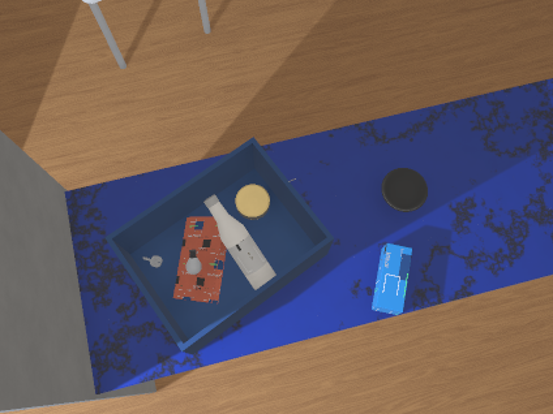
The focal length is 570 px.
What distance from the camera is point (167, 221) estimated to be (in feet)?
4.555

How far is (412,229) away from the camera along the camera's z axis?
1.433 m

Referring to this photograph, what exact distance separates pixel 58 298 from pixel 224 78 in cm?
135.4

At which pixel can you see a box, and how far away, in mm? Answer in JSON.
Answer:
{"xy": [391, 279], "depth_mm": 1329}

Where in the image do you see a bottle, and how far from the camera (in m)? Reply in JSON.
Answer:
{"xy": [240, 245], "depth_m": 1.264}

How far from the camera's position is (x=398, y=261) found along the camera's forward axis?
1.341 meters

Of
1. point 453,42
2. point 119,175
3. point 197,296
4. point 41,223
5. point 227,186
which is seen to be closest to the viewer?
point 41,223

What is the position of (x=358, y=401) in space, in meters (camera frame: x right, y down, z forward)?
(0.281, 0.673, 1.985)

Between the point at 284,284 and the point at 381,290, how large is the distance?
0.226 m

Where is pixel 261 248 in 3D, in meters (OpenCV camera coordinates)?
(-0.037, 0.101, 1.415)

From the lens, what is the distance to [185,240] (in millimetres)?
1384

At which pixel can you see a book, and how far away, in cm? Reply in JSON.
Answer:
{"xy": [209, 258], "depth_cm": 131.4}

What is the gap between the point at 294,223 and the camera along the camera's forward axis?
1.434m

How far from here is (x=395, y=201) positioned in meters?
1.450

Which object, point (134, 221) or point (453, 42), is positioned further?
point (453, 42)

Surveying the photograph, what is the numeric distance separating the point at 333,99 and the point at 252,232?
1058 millimetres

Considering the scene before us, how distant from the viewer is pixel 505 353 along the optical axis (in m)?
2.033

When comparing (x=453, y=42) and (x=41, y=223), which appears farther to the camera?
(x=453, y=42)

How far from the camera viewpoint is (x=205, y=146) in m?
2.253

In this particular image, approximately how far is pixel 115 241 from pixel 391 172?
2.269ft

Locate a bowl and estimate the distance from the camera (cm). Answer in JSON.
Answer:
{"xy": [404, 189], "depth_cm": 145.9}
